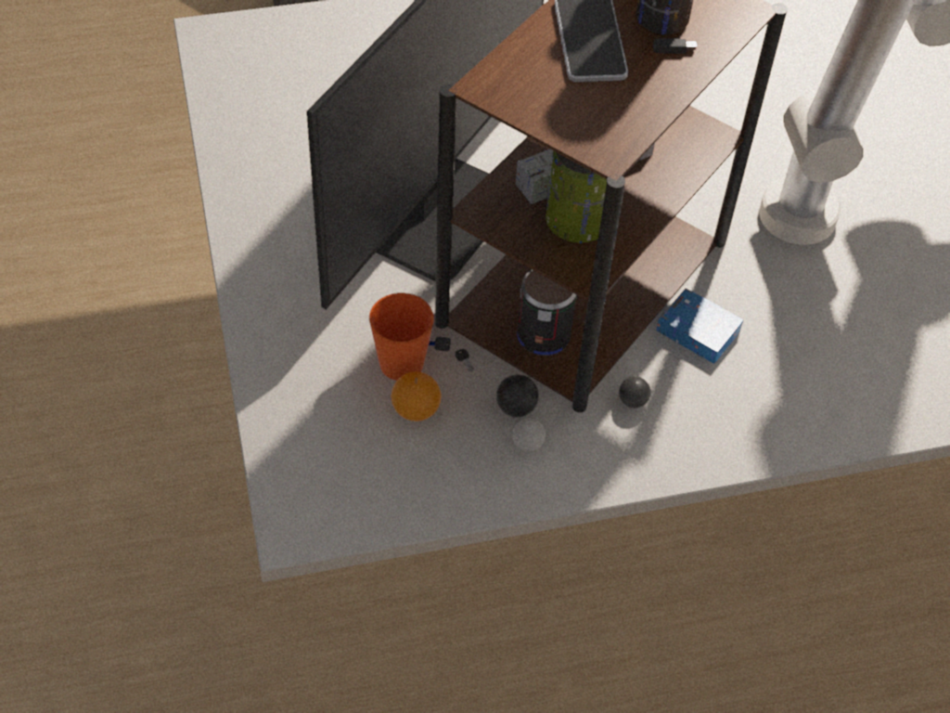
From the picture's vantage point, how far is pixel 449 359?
198.5cm

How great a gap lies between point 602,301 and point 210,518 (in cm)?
128.3

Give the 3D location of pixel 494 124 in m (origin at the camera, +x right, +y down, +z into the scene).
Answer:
(0.031, -0.360, 2.261)

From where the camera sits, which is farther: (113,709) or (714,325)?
(113,709)

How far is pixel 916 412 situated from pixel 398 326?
70.8cm

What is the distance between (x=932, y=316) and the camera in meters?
2.06

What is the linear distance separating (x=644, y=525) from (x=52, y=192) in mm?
1528

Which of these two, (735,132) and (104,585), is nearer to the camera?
(735,132)

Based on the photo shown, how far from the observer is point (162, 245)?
319.3 centimetres

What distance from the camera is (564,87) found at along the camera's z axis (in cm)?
168.4

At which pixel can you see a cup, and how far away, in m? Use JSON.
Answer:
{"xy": [401, 326], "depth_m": 1.964}

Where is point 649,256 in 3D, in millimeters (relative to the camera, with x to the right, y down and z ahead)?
(253, -144, 2102)

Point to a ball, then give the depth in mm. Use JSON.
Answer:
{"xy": [529, 434], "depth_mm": 1869}

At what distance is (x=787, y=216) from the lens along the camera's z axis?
211.9 centimetres

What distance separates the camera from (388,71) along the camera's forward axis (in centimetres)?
176.5

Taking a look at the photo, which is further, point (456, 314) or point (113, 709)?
point (113, 709)

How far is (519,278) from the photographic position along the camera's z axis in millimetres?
2069

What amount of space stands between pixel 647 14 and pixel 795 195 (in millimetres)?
480

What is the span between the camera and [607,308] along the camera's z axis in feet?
6.70
